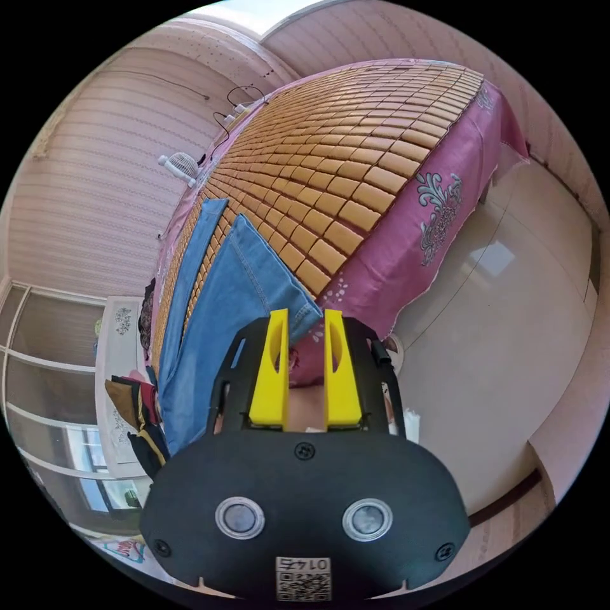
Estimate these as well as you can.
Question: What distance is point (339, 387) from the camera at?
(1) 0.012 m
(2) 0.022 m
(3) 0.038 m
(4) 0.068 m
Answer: (4) 0.068 m

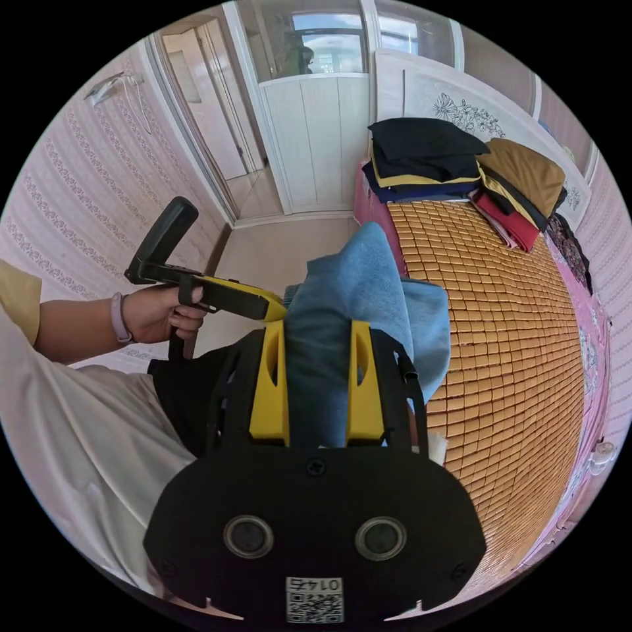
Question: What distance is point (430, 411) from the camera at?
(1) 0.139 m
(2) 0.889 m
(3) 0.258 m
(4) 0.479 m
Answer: (3) 0.258 m

